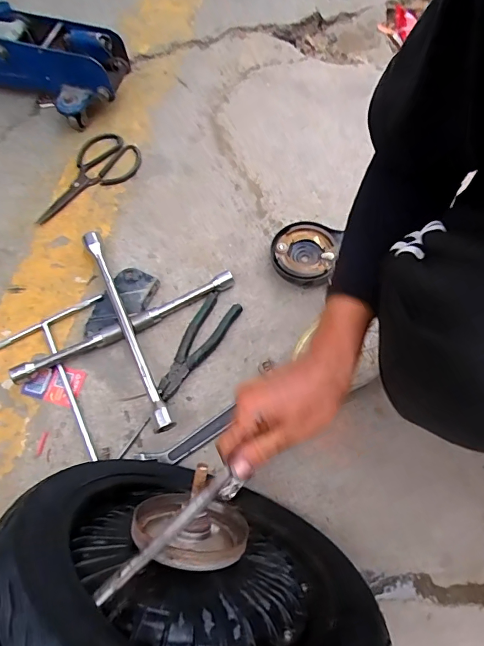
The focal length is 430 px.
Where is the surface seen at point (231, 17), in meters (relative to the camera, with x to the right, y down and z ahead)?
(-0.022, -0.647, 0.906)

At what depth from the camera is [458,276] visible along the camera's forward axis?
0.248m

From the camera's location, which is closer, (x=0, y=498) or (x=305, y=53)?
(x=0, y=498)

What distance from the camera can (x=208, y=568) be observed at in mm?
341

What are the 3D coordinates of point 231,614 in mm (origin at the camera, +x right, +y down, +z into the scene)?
(-8, 215, 315)

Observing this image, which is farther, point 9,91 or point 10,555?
point 9,91

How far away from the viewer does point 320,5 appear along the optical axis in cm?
94.9

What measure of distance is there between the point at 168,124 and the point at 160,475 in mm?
625

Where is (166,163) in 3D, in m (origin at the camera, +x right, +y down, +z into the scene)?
(-0.136, -0.288, 0.773)

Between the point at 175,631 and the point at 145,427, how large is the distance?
32.7cm

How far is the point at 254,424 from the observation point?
35.4 centimetres

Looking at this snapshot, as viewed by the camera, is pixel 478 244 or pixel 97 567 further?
pixel 97 567

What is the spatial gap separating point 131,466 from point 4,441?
23.0cm

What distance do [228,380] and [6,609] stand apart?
0.402m

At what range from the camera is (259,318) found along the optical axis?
0.659 metres

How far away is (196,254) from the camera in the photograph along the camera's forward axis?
702mm

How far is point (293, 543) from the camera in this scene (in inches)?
17.92

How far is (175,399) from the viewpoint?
2.037 ft

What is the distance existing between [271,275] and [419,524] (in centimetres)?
40.3

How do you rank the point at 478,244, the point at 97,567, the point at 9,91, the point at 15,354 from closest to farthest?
the point at 478,244
the point at 97,567
the point at 15,354
the point at 9,91

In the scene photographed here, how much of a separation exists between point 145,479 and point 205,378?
0.176 meters

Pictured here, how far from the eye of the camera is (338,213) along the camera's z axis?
729mm

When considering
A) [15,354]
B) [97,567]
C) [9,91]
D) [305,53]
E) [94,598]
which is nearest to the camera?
[94,598]
